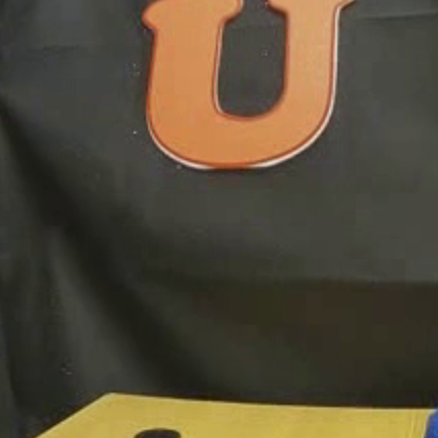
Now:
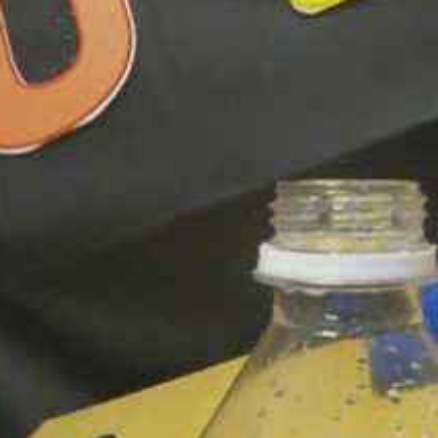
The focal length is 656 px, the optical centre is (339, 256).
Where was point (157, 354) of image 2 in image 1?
[231, 374]
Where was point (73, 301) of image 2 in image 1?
[175, 306]
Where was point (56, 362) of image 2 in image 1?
[136, 345]
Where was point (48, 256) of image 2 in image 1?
[173, 262]
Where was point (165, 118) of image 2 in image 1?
[325, 191]
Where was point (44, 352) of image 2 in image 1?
[129, 333]
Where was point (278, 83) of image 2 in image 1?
[432, 201]
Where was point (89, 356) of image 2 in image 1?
[169, 353]
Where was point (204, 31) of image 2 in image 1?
[388, 132]
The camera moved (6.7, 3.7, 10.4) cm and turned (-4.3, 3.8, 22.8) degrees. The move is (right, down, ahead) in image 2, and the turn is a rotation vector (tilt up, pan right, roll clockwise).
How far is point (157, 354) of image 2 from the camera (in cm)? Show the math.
Match in image 1: (231, 374)
Lens distortion: too large to triangulate
Depth by eye ≈ 66.5 cm
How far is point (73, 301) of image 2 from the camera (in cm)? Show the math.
Match in image 1: (175, 306)
Lens distortion: too large to triangulate
Depth by eye ≈ 65.3 cm
